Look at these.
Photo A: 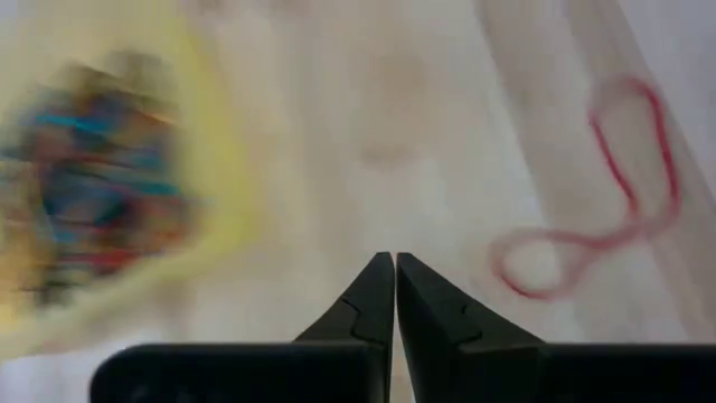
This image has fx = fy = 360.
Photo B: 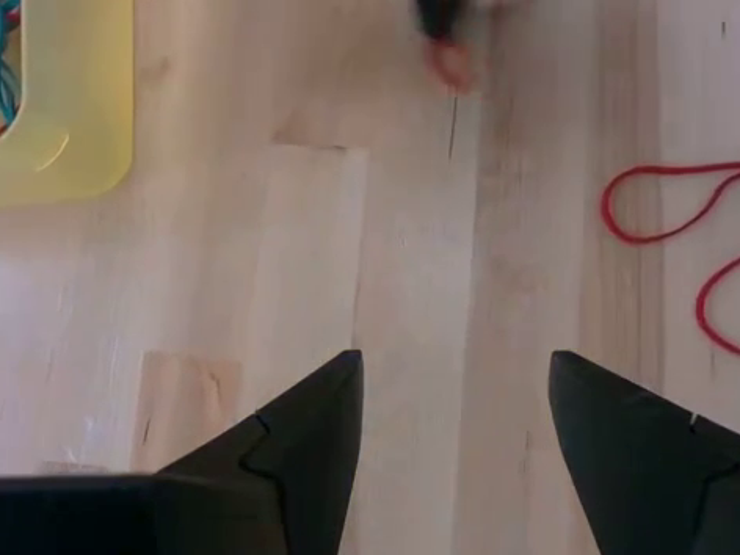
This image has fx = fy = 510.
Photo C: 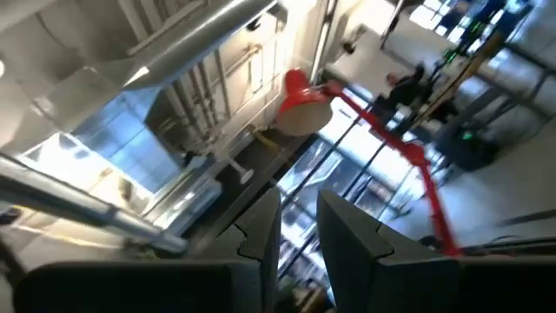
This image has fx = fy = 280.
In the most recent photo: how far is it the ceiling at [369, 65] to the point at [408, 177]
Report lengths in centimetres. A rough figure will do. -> Around 167cm.
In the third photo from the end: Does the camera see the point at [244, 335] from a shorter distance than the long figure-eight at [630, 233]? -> no
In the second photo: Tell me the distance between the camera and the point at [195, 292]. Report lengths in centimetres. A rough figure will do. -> The camera is 22cm from the point at [195, 292].
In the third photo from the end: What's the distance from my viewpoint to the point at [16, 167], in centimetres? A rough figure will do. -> Maybe 27cm.
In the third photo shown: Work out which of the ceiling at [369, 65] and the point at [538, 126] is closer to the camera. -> The point at [538, 126] is nearer.
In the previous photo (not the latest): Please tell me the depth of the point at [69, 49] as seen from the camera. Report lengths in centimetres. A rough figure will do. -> Close to 19cm.
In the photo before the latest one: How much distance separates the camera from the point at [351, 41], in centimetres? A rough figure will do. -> The camera is 22cm from the point at [351, 41].
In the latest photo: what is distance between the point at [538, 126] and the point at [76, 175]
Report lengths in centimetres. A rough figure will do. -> About 393cm apart.
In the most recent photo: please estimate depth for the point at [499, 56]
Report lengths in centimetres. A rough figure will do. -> 278cm or so.
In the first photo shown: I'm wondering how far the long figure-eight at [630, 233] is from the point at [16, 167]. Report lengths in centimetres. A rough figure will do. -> Somewhere around 40cm.
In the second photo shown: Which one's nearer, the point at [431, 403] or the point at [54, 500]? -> The point at [54, 500] is closer.
